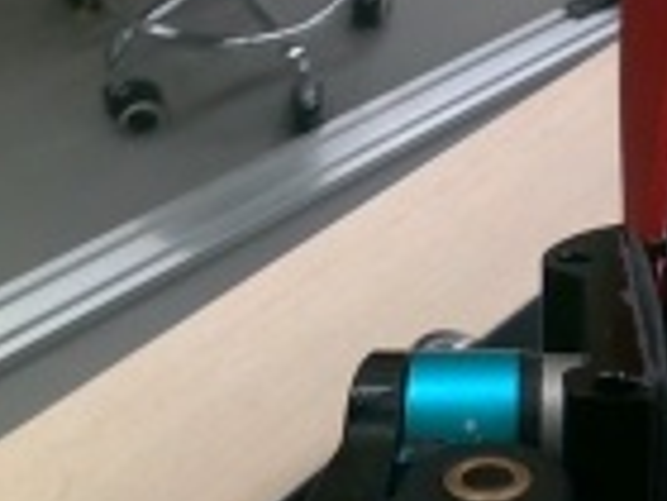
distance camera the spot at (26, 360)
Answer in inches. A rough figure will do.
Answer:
44 inches
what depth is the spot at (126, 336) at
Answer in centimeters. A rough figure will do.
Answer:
114 centimeters
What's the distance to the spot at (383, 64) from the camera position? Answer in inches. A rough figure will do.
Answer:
55 inches
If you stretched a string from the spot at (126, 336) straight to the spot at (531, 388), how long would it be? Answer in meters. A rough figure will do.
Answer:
1.08 meters
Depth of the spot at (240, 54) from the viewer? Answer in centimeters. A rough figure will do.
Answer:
138 centimeters
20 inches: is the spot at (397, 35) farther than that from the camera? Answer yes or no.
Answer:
Yes
